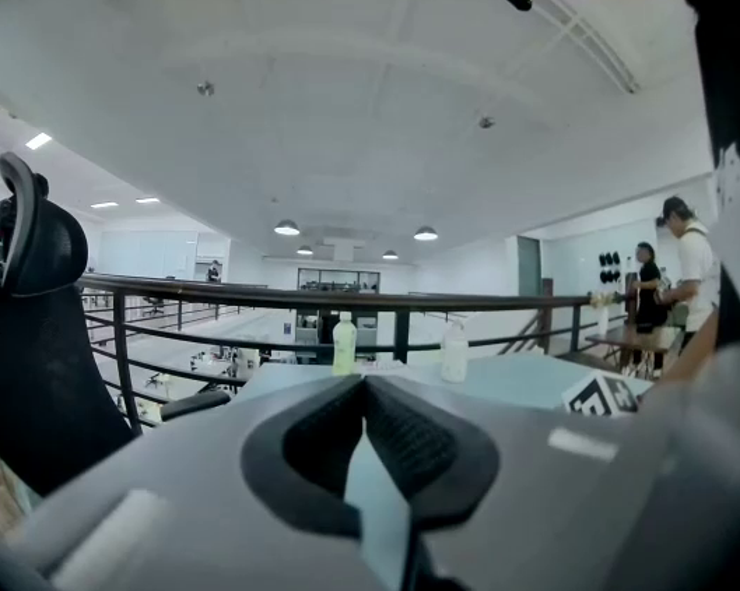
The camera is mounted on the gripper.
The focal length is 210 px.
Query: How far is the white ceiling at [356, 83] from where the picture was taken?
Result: Approx. 1.86 m.
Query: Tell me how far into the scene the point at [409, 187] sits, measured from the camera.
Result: Approx. 4.21 m.
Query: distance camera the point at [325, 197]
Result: Approx. 4.72 m.
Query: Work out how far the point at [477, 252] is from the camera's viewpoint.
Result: Approx. 5.19 m.
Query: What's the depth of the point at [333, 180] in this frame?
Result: Approx. 4.05 m.
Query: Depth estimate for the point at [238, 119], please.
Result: Approx. 2.21 m.
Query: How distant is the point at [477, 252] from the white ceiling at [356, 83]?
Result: Approx. 4.73 m.
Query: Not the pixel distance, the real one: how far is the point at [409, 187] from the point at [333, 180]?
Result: Approx. 1.66 m.
